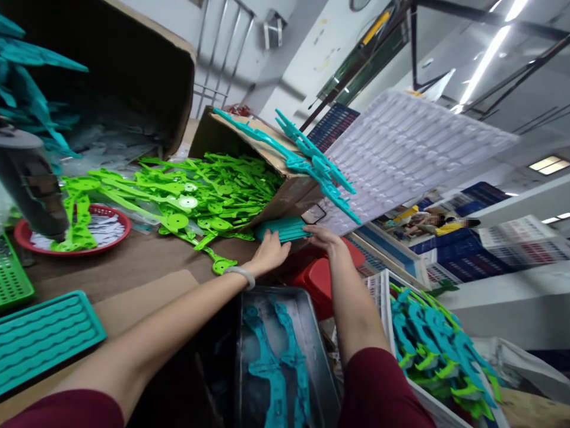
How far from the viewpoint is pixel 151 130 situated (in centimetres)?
54.2

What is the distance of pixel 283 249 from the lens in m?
0.411

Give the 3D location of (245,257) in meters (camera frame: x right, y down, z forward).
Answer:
(-0.105, 0.154, 0.483)

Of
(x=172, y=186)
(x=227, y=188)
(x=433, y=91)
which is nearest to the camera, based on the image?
(x=172, y=186)

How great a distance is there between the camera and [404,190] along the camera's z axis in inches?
23.67

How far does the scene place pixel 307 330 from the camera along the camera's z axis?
2.159 ft

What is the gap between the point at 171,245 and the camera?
0.391m

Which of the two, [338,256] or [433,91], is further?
[433,91]

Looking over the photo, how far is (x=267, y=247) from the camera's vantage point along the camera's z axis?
0.406 meters

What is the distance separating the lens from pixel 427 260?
105.37 inches

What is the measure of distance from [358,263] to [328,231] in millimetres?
1053

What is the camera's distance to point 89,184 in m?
0.325

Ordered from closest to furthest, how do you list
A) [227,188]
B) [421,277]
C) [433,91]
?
[227,188] → [433,91] → [421,277]

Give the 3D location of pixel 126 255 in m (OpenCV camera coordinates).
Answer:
(-0.309, 0.108, 0.325)

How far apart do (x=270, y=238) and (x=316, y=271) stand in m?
0.602

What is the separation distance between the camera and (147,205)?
403mm

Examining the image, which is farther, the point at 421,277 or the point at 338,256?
the point at 421,277

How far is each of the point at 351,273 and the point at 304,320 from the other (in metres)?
0.431

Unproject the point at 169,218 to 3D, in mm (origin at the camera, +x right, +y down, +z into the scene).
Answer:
(-264, 13, 396)

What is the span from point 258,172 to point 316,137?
1.541 meters

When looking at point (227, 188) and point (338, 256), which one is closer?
point (338, 256)

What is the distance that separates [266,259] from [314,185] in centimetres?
28.7

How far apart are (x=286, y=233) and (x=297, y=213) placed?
0.568 ft
